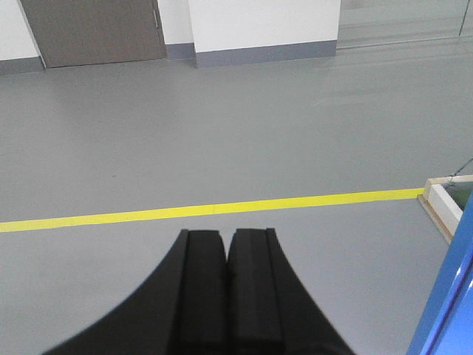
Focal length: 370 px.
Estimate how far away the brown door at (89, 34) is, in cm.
282.2
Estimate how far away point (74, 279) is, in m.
1.244
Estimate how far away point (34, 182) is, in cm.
174.0
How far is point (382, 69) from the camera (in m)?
2.326
